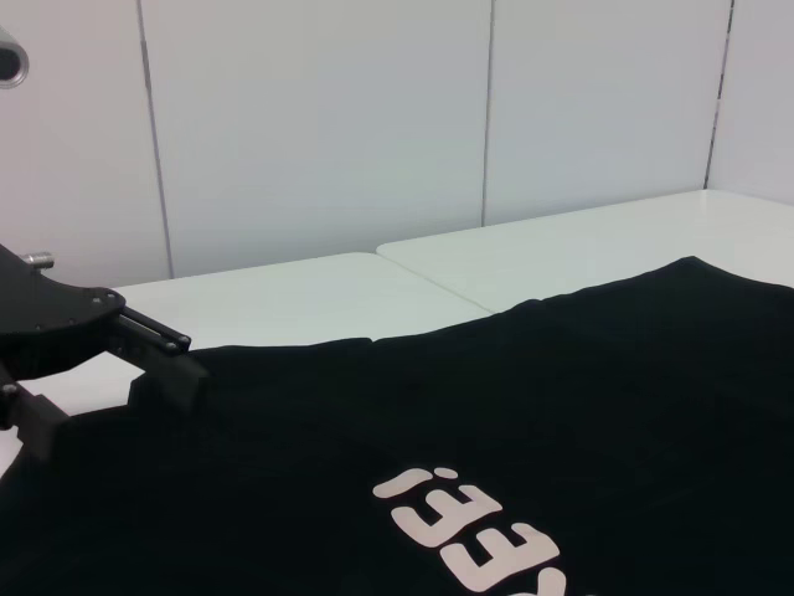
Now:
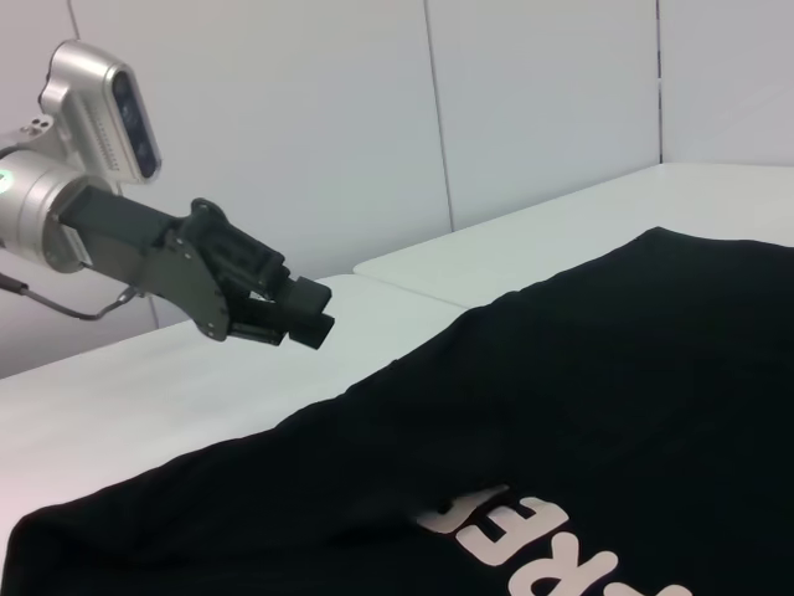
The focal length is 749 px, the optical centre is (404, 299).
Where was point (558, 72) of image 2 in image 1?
[617, 80]
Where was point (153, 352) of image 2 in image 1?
[163, 299]
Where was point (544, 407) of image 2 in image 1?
[549, 427]
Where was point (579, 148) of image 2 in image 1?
[625, 161]
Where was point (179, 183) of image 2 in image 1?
[215, 132]
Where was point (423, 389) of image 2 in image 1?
[429, 386]
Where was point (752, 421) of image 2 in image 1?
[763, 478]
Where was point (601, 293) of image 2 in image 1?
[624, 316]
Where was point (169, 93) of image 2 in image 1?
[219, 40]
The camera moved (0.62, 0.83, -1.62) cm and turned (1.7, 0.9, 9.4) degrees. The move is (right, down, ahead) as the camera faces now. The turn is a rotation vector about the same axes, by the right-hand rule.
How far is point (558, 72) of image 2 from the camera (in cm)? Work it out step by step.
Match in image 1: (617, 80)
Lens distortion: small
Without the rotation = (617, 80) rotated by (-1.7, -0.9, -9.4) degrees = (566, 74)
Shift in x = 566 - 558 = 8 px, too small to triangulate
Depth by eye ≈ 102.9 cm
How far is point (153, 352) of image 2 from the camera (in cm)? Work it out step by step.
Match in image 1: (163, 299)
Lens distortion: small
Without the rotation = (163, 299) rotated by (-1.7, -0.9, -9.4) degrees = (155, 362)
Shift in y = 362 - 352 = 10 px
Pixels from centre = 362 - 299 = 63 px
Depth = (focal length * move down - pixels from centre * move ahead) / shift = (749 * 0.83 - 63 * (-1.62)) / 10 = (621.67 - (-102.06)) / 10 = 723.73 / 10 = 72.4 cm
